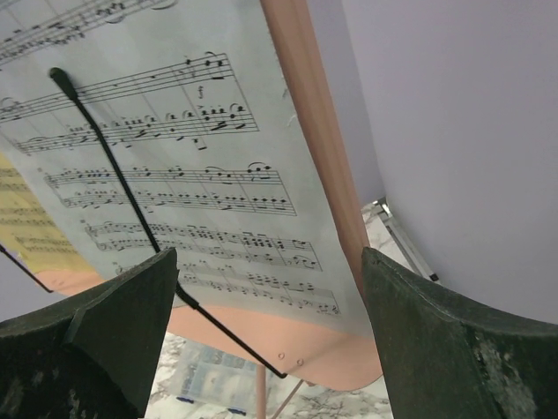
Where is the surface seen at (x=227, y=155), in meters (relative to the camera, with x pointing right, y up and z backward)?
(-0.020, 0.021, -0.136)

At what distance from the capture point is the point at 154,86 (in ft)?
0.410

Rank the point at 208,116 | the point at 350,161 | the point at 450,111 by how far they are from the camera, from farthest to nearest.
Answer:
the point at 350,161 > the point at 450,111 > the point at 208,116

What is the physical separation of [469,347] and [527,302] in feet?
1.497

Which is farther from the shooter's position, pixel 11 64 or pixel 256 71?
pixel 11 64

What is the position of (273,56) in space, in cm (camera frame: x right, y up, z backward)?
(-0.2, 4.3, -9.7)

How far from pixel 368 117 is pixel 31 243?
0.611 meters

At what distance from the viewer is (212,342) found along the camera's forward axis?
242mm

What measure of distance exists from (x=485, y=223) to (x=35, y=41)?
0.490 m

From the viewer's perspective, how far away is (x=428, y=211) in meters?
0.612

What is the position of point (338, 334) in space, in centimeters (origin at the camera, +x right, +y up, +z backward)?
(3.7, -7.8, -21.3)

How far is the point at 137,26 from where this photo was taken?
109mm

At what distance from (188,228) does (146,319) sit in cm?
8.4

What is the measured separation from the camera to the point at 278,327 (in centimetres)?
23.1

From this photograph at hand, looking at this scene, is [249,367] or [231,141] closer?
[231,141]

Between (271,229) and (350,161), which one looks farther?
(350,161)

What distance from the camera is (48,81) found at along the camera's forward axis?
148mm

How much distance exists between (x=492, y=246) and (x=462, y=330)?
463 mm

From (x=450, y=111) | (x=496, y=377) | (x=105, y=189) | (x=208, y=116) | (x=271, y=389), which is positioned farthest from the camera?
(x=271, y=389)

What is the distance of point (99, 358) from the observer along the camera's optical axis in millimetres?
86

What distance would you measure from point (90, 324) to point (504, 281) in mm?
513

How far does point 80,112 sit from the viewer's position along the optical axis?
148 millimetres

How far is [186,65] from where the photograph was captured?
112mm
